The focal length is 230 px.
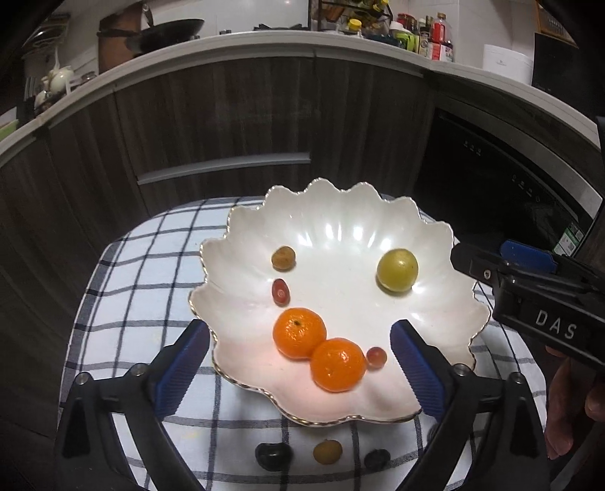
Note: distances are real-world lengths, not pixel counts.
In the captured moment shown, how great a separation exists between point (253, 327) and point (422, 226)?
0.231 metres

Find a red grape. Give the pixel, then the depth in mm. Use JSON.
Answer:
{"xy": [281, 291], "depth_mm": 234}

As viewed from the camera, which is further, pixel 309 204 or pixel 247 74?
pixel 247 74

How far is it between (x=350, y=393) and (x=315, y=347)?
0.166 feet

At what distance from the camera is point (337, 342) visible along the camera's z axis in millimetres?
169

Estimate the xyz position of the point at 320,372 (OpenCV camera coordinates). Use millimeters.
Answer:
(16, 88, 160)

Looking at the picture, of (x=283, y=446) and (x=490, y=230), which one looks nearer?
(x=283, y=446)

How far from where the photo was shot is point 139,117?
18.46 inches

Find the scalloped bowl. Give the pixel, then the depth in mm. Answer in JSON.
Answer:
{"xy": [435, 241], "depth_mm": 247}

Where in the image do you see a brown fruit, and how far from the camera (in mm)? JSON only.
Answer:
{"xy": [283, 258], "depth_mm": 261}

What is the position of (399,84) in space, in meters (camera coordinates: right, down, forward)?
(0.310, -0.536, 0.523)

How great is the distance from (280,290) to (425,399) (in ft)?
0.597

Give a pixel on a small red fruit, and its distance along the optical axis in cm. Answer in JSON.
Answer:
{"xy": [376, 357], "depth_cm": 18.2}

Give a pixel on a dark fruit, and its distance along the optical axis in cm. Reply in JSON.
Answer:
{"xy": [273, 456], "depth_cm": 12.5}

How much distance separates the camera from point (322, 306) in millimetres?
240

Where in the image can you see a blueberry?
(376, 457)

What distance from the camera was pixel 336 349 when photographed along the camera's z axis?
164mm

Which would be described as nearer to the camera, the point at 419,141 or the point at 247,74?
the point at 247,74

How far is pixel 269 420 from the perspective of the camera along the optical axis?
163mm

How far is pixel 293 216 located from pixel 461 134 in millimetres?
584

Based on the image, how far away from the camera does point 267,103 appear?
1.781 ft

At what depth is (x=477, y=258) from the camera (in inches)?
4.17

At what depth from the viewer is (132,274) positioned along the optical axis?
10.27 inches
